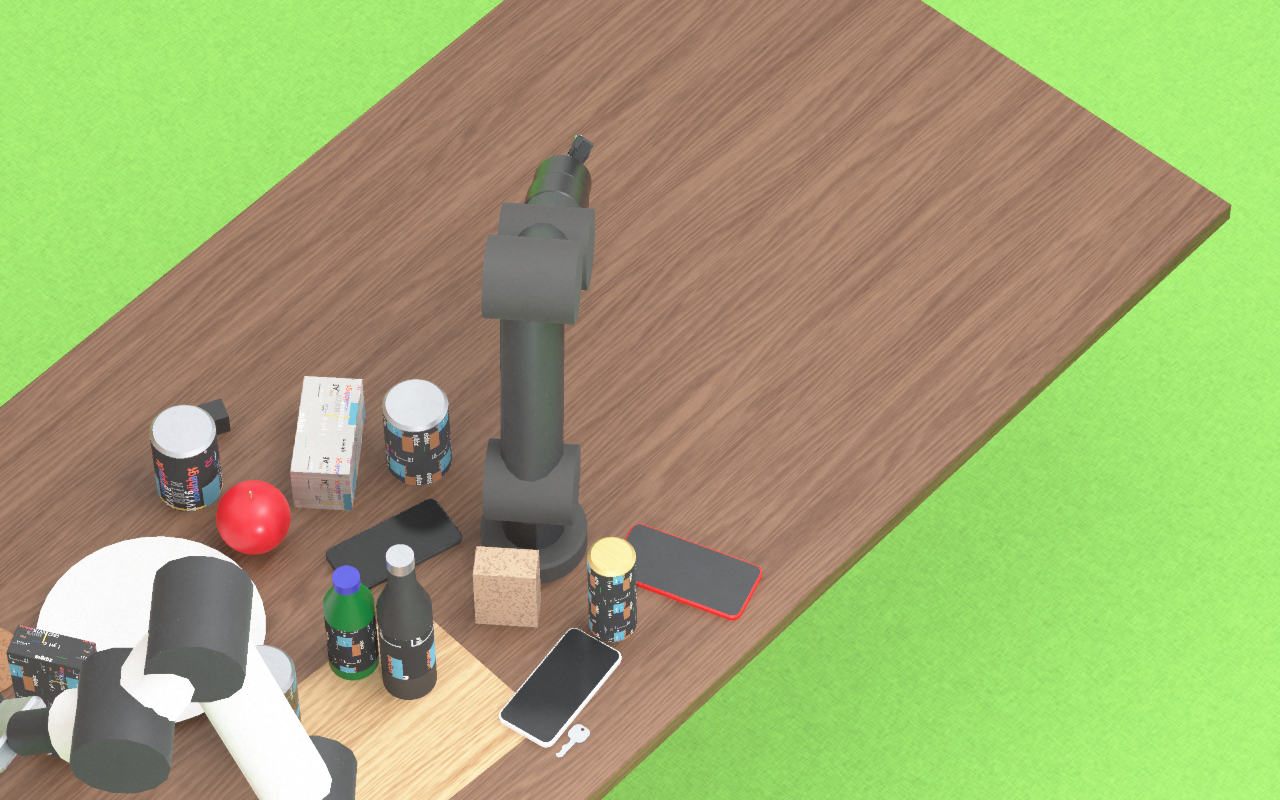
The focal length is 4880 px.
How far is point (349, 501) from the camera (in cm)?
547.2
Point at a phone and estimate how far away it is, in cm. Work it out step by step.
Pixel: (560, 687)
Edges: (536, 668), (584, 706)
Size in pixels = sqrt((584 - 536)^2 + (706 - 668)^2) = 61 px
True size: about 7.0 cm
Depth = focal length * true size / size in pixels = 4880 * 7.0 / 61 = 560.0 cm
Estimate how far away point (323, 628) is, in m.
5.39
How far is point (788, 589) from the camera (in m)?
5.42
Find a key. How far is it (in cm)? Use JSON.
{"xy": [574, 738], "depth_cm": 529.6}
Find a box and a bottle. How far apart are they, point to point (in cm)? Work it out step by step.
Box: pixel (328, 443), depth: about 545.6 cm
Bottle: pixel (405, 629), depth: about 522.3 cm
Difference across the image: about 22.0 cm
Depth difference = 545.6 - 522.3 = 23.3 cm
Total distance = sqrt(difference across the image^2 + depth difference^2) = sqrt(22.0^2 + 23.3^2) = 32.0 cm
